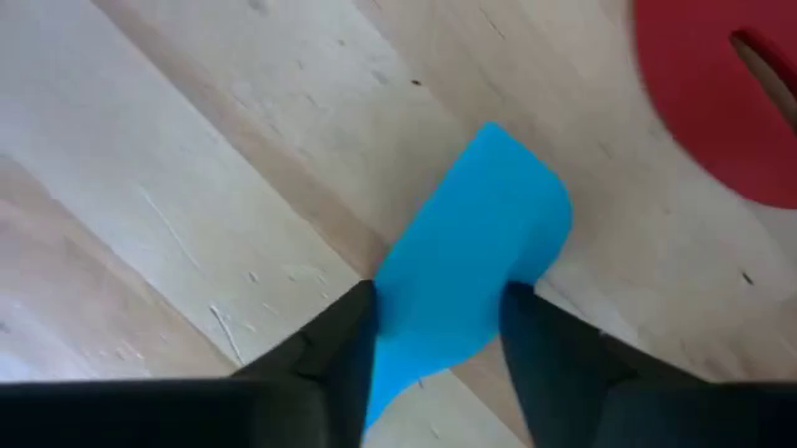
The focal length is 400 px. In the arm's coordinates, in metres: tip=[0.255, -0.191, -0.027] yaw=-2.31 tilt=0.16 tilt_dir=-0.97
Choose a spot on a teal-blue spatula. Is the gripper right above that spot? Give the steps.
Teal-blue spatula: at (480, 230)
Spot straight below the gripper: (439, 297)
Error right in the picture ≈ 0.009 m
Error up in the picture ≈ 0.019 m
Picture right, in the arm's axes = (cos(yaw), sin(yaw)) = (cos(-2.31), sin(-2.31)) = (-0.674, -0.739)
Picture up, in the arm's axes = (-sin(yaw), cos(yaw)) = (0.739, -0.674)
Move = error right * picture right + error up * picture up = 0.009 * (-0.674, -0.739) + 0.019 * (0.739, -0.674) = (0.008, -0.019) m
Target = tip + move = (0.255, -0.191) + (0.008, -0.019) = (0.263, -0.210) m
Distance to move = sqrt(0.008^2 + (-0.019)^2) = 0.021 m
Lined up (within 0.02 m)? 0.021 >= 0.02, so no
